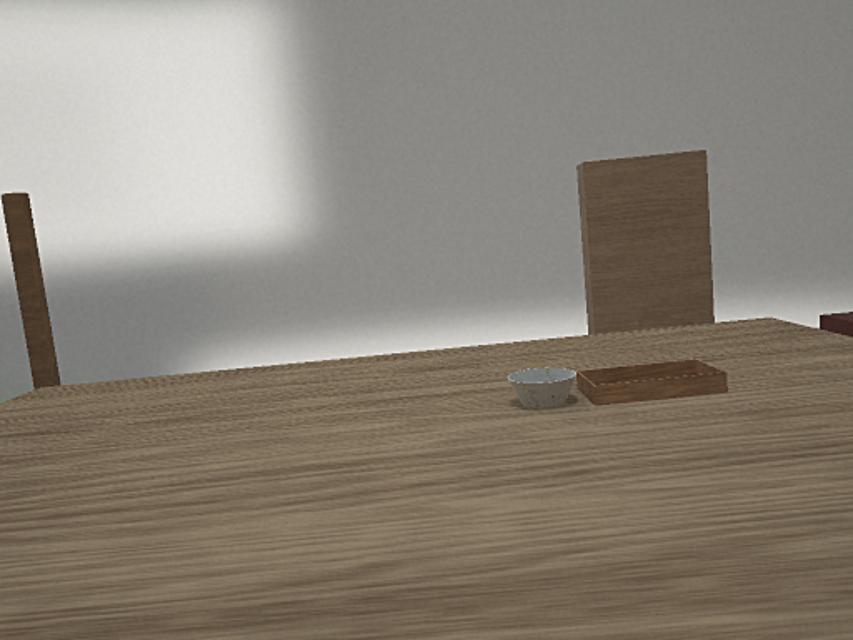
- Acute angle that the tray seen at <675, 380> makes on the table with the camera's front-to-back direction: 90°
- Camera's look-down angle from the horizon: 7°
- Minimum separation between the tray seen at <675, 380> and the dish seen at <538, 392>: 1.0 cm
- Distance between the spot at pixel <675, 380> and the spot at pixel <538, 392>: 11.9 cm
